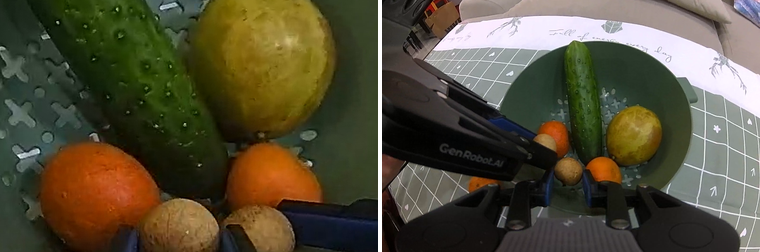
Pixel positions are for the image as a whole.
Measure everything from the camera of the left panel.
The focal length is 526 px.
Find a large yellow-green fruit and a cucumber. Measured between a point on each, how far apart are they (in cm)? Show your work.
Large yellow-green fruit: at (261, 60), depth: about 20.3 cm
Cucumber: at (106, 31), depth: about 17.3 cm
Difference in the image plane: about 5.6 cm
Depth difference = 20.3 - 17.3 = 3.0 cm
Total distance = sqrt(difference in the image plane^2 + depth difference^2) = sqrt(5.6^2 + 3.0^2) = 6.4 cm
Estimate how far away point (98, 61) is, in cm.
17.8
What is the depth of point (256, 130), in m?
0.217
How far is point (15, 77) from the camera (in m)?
0.219
